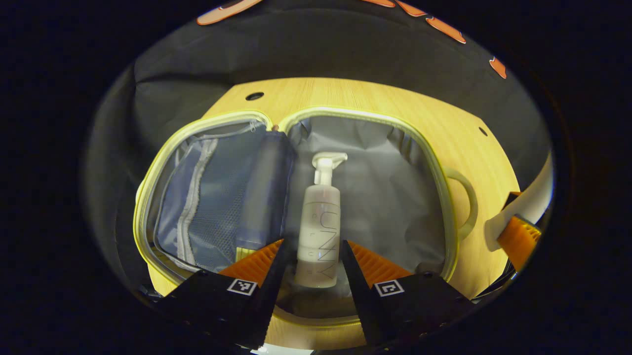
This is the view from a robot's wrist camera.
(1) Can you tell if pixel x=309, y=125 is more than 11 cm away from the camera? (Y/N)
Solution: Y.
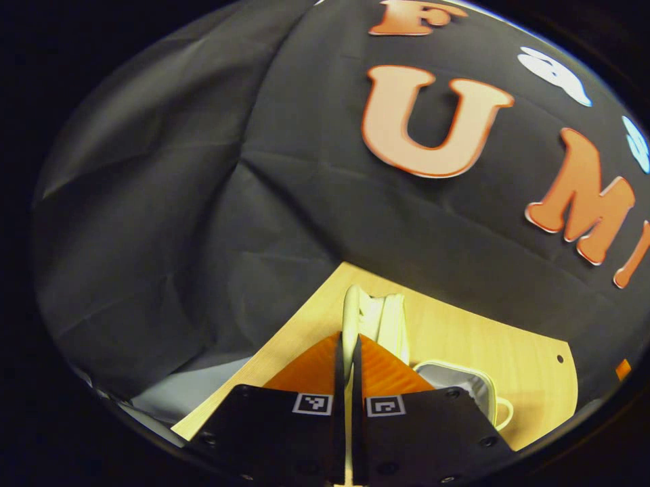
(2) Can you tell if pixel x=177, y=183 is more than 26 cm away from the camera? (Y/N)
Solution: Y.
